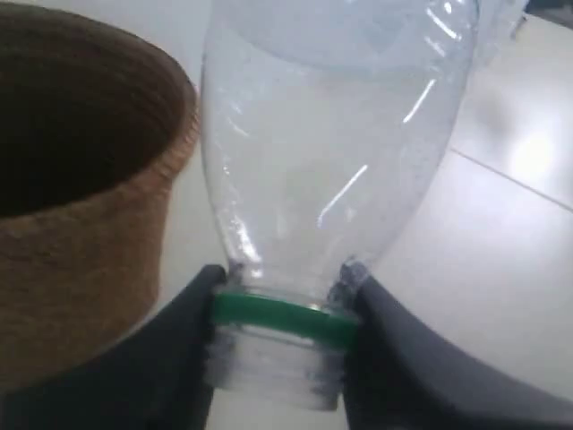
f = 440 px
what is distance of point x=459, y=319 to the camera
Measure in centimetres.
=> 50.2
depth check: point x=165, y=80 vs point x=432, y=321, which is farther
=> point x=432, y=321
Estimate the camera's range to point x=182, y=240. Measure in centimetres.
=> 53.0
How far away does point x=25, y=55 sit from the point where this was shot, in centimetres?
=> 40.9
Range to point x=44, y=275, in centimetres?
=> 27.8
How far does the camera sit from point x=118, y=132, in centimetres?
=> 44.7
